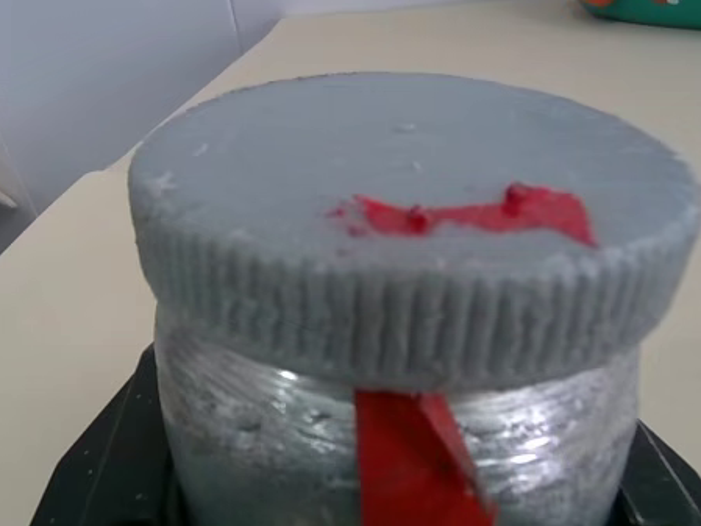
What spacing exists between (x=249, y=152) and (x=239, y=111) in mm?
10

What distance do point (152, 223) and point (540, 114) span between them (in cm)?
4.4

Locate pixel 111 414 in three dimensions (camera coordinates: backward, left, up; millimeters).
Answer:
(-68, 27, -17)

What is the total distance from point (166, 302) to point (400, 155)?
2.7 centimetres

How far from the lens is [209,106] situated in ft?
0.228

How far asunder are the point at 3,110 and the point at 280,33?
378mm

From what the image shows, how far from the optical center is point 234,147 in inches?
2.41

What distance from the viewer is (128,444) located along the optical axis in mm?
63

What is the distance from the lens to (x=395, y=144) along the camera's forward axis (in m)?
0.063

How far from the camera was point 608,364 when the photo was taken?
2.21 inches

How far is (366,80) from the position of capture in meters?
0.079

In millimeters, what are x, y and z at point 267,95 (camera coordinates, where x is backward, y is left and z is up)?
(-73, 10, 19)

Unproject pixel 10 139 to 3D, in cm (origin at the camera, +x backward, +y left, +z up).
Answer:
(-75.4, 42.8, 15.6)

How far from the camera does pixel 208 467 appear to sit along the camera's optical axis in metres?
0.057

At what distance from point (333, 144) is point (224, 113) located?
0.55 inches

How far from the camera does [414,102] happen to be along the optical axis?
73 millimetres

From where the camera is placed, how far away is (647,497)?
6.2 centimetres
